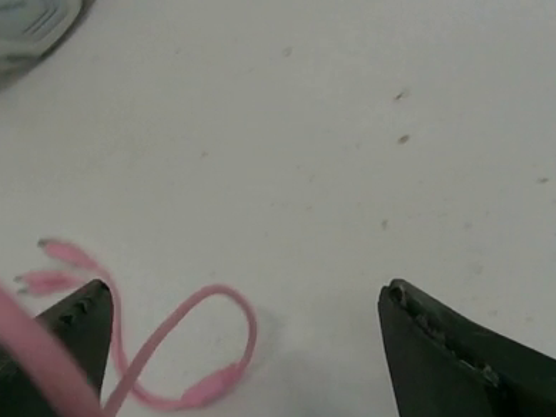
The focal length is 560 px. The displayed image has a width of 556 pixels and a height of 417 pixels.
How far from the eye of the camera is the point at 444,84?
11.47 inches

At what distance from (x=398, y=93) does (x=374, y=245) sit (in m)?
0.087

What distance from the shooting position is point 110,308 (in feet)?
0.481

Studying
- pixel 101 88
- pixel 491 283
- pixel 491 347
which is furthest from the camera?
pixel 101 88

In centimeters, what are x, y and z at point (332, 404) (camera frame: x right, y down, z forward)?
(2.5, 8.9, 25.4)

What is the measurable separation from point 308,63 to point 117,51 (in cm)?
18.7

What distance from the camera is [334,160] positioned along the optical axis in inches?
12.04

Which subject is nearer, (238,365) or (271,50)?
(238,365)

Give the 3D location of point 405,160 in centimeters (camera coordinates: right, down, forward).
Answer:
(6.4, -2.4, 28.5)

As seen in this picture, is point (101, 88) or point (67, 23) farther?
point (67, 23)

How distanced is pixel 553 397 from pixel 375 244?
20.3cm

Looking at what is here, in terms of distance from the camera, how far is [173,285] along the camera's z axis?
0.327 m

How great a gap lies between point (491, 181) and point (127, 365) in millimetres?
219

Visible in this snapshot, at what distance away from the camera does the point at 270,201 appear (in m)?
0.316

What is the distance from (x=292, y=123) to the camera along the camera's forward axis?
1.083 feet

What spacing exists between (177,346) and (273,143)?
0.422ft

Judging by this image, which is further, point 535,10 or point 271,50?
point 271,50

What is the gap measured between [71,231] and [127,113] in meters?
0.096

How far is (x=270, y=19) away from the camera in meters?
0.376

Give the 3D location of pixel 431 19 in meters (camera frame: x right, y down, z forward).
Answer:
(0.085, -0.105, 0.312)

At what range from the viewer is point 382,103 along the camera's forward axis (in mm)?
305

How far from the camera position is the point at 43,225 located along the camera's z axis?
0.409 metres

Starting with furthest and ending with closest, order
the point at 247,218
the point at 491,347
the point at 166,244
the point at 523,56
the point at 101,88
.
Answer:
the point at 101,88 > the point at 166,244 > the point at 247,218 > the point at 523,56 > the point at 491,347
